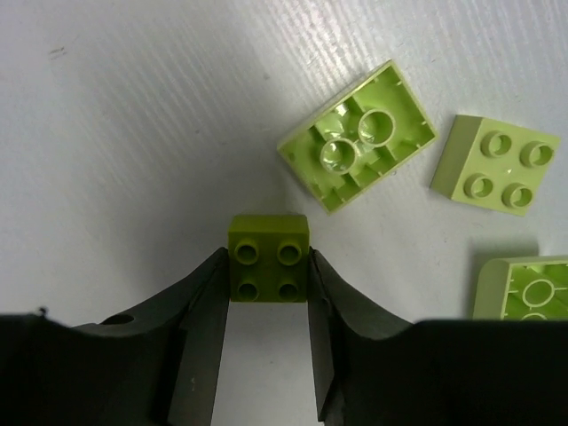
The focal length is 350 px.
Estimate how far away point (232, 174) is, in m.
0.145
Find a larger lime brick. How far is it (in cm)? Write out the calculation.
Pixel: (357, 136)
Edges: (301, 181), (413, 98)
Span in the image = √((413 - 301)² + (181 - 98)²) = 139 px
Real span ≈ 4.7 cm
Depth = focal length · real span / span in the image = 350 · 4.7 / 139 = 11.8 cm
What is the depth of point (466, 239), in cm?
15.7
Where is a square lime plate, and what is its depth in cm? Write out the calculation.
Pixel: (497, 163)
Edges: (483, 207), (506, 122)
Span in the image = √((506 - 483)² + (207 - 122)²) = 88 px
Real span ≈ 3.2 cm
Depth = focal length · real span / span in the image = 350 · 3.2 / 88 = 12.7 cm
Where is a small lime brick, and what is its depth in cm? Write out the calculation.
Pixel: (269, 248)
Edges: (268, 215), (268, 302)
Span in the image = 302 - 215 = 87 px
Real span ≈ 3.6 cm
Depth = focal length · real span / span in the image = 350 · 3.6 / 87 = 14.5 cm
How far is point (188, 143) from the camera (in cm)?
14.0
